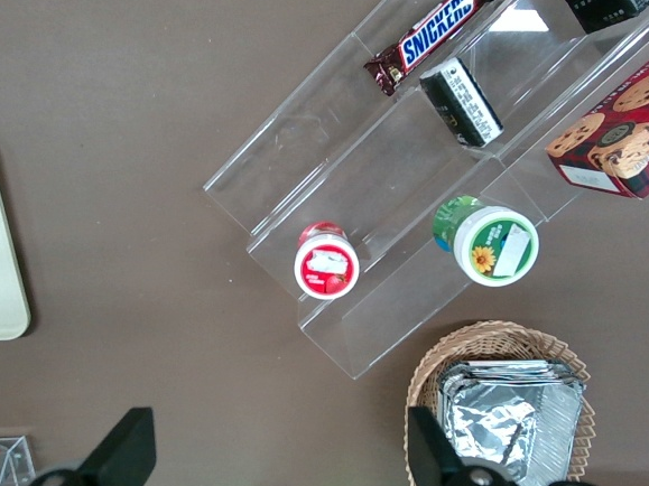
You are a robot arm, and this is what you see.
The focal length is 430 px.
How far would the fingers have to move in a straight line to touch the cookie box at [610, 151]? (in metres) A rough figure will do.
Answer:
0.28
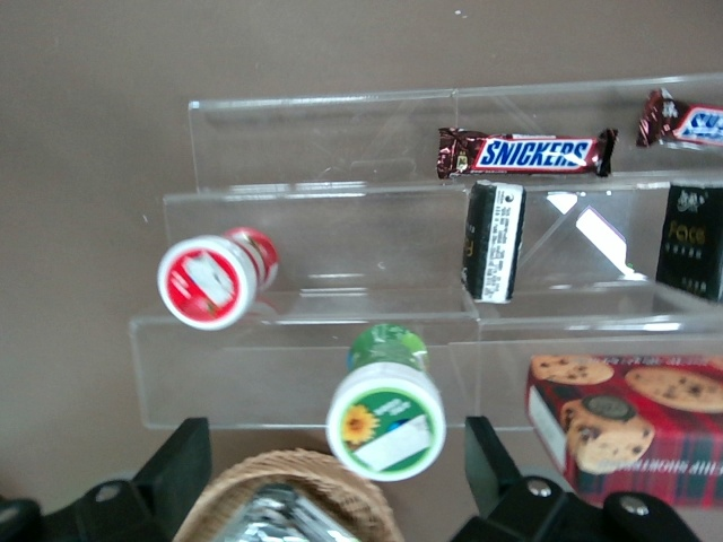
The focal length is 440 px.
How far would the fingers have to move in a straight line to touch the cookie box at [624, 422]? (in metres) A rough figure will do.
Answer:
0.14
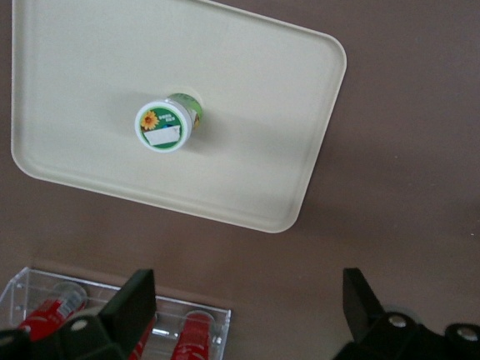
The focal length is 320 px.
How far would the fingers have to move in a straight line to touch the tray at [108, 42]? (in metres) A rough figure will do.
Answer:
0.35
